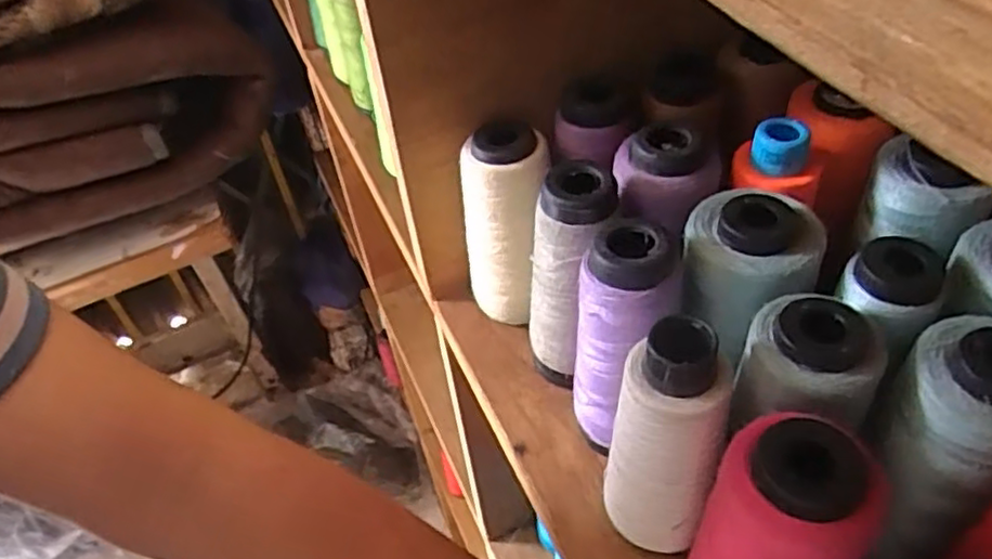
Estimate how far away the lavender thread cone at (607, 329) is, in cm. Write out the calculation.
Opposite edges: (623, 220), (606, 454)
Physical size ≈ 9.9 cm
Apparent size = √((623 − 606)² + (454 − 220)²) = 235 px
Focal length ≈ 720 px
Depth = focal length × physical size / apparent size = 720 × 9.9 / 235 = 30.3 cm
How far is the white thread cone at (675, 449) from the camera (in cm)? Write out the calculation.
Opposite edges: (691, 317), (647, 551)
Physical size ≈ 8.9 cm
Apparent size = √((691 − 647)² + (551 − 317)²) = 238 px
Depth = focal length × physical size / apparent size = 720 × 8.9 / 238 = 26.9 cm
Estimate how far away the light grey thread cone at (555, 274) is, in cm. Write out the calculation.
Opposite edges: (594, 163), (538, 371)
Physical size ≈ 10.0 cm
Apparent size = √((594 − 538)² + (371 − 163)²) = 215 px
Depth = focal length × physical size / apparent size = 720 × 10.0 / 215 = 33.5 cm
